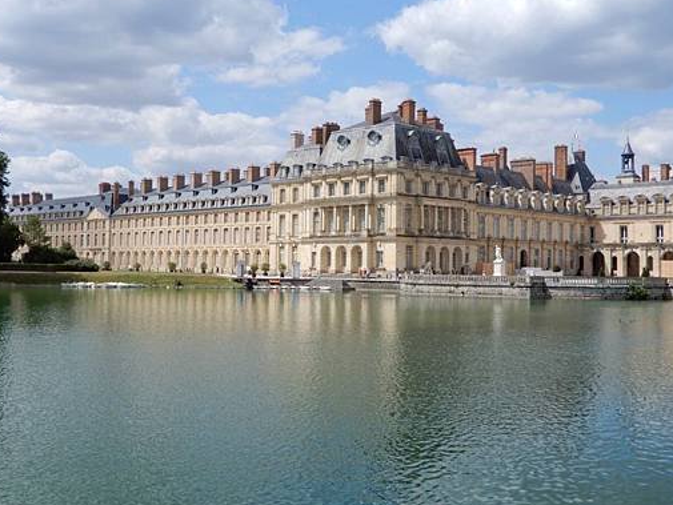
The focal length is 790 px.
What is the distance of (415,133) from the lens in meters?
71.1

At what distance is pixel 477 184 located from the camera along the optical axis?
77.1 meters

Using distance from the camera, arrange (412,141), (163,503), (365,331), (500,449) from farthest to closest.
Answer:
(412,141)
(365,331)
(500,449)
(163,503)

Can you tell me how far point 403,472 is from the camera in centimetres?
1172

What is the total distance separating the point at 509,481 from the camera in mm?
11429

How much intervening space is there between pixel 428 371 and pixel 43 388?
930 centimetres

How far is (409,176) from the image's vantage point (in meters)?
69.0

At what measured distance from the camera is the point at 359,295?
5820 centimetres

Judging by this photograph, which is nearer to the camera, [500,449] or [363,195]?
[500,449]

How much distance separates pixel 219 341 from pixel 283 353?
12.5 feet

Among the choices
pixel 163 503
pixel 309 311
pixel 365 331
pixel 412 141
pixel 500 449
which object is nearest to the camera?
pixel 163 503

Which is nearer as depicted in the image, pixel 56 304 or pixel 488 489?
pixel 488 489

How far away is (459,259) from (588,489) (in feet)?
207

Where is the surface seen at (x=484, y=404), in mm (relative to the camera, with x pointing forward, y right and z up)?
(16318, 3051, -3135)

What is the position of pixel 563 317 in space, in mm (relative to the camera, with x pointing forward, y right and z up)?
(37986, 10861, -3129)

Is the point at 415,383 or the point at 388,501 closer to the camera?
the point at 388,501

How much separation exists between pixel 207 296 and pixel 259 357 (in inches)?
1316

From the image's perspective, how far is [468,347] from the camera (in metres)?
25.4

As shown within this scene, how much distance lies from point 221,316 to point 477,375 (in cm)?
1927

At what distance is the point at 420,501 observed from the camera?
10.5 meters

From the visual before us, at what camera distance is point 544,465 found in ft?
40.1

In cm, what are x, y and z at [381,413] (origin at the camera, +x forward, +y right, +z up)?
(1524, 88, -312)

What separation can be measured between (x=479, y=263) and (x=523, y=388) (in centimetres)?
5800
